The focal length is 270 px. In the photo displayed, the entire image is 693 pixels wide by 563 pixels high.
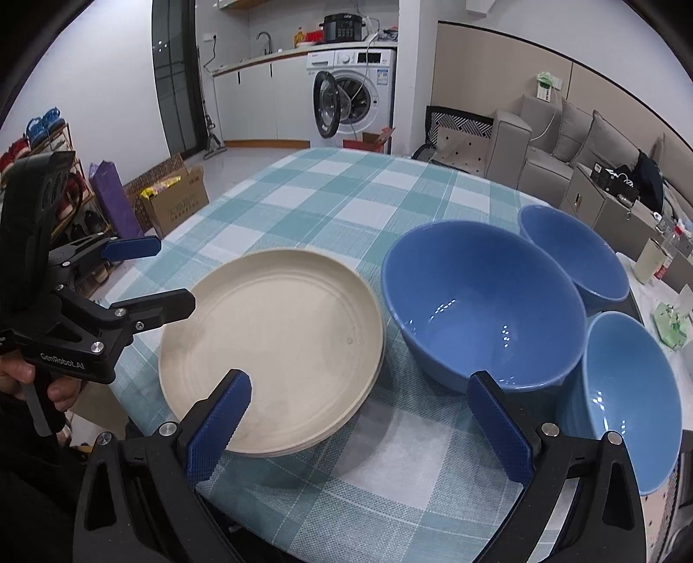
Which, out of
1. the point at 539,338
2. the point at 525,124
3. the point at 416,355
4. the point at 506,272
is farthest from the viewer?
the point at 525,124

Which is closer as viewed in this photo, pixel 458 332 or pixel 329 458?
pixel 329 458

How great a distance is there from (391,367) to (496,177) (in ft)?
4.684

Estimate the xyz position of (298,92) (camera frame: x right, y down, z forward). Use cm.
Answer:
(-46.3, -158.5, 153.1)

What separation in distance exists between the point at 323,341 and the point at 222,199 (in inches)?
15.42

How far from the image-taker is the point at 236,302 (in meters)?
0.256

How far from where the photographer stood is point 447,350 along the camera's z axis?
225 millimetres

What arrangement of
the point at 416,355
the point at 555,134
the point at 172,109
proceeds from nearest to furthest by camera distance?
1. the point at 416,355
2. the point at 555,134
3. the point at 172,109

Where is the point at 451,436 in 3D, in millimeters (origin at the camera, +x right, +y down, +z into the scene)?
(75, 110, 185)

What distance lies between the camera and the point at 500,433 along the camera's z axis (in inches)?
2.89

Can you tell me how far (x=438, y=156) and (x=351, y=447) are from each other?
2.196m

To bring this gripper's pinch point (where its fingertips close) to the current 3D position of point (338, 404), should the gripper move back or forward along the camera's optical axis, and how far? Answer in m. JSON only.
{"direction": "forward", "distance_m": 0.055}

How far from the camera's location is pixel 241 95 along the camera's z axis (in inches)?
66.72

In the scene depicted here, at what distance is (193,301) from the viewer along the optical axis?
0.137 m

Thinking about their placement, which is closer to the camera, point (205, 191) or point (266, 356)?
point (266, 356)

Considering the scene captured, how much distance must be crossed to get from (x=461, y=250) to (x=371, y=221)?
0.572 ft

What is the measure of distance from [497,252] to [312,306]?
18.6cm

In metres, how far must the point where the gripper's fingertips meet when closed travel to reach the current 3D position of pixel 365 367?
0.067

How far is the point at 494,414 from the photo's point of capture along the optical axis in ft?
0.262

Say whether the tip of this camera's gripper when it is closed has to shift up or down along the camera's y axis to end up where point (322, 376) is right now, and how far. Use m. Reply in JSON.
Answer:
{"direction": "down", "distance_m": 0.026}

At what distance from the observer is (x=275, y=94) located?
1.600 meters

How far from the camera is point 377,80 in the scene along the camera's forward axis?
4.017 ft

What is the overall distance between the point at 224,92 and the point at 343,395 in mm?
2850

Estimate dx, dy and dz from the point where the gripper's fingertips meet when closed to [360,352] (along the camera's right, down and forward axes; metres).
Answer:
(0.000, 0.006, 0.080)

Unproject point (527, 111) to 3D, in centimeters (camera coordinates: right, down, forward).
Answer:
(119.3, -132.4, 122.9)

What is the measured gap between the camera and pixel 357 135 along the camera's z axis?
1.558 m

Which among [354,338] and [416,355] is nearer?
[416,355]
